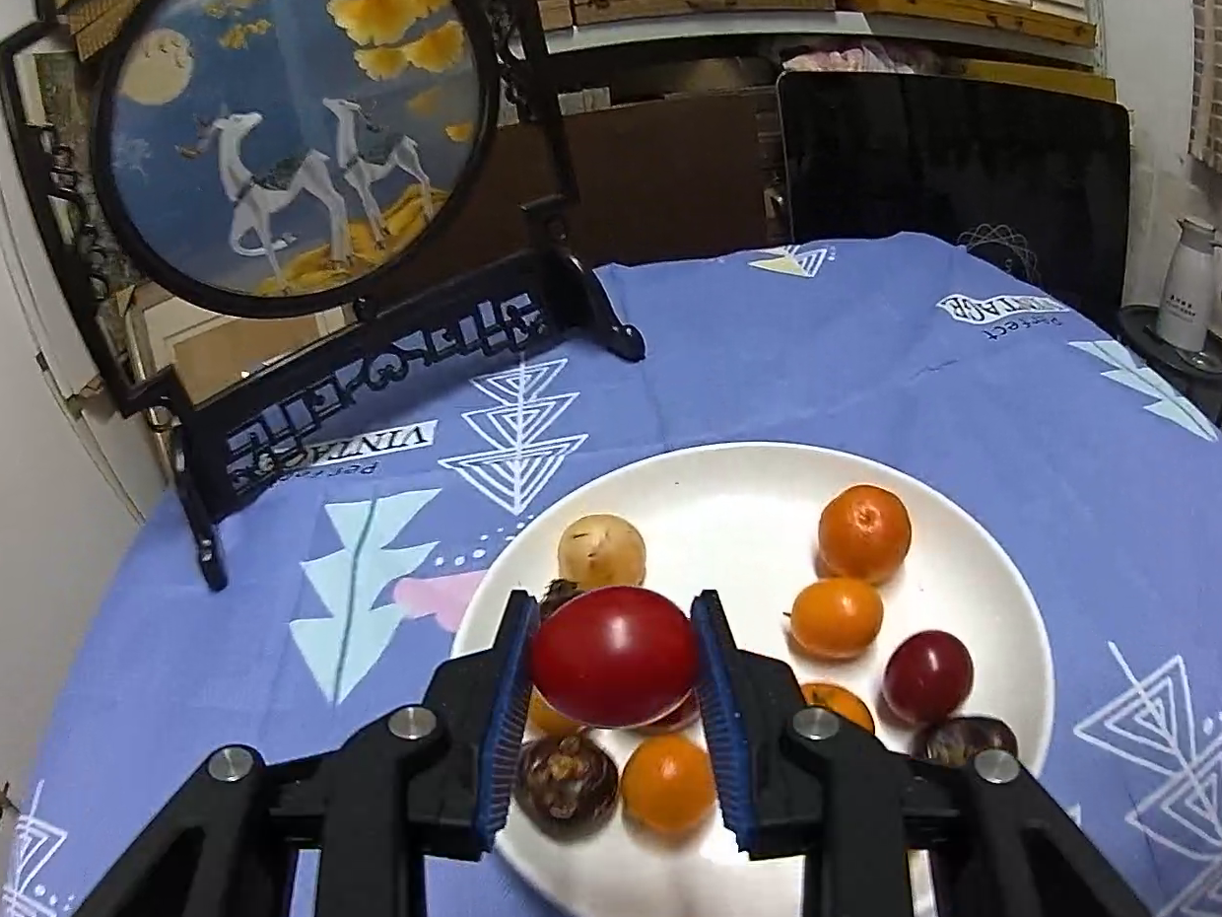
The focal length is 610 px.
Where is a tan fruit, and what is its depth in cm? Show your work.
Position in the image: (603, 551)
Edge pixels: (557, 555), (644, 547)
Size in the image = sqrt((644 - 557)^2 + (555 - 547)^2) = 87 px
True size ≈ 4.1 cm
Depth = focal length * true size / size in the image = 610 * 4.1 / 87 = 28.7 cm
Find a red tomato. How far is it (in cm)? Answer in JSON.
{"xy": [616, 656], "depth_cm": 10.1}
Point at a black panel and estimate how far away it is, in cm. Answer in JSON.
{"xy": [956, 167], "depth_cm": 98.8}
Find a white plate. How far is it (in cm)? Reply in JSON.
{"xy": [995, 592], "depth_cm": 23.1}
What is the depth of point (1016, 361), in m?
0.397
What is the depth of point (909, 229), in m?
1.066
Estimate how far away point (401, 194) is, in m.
0.395
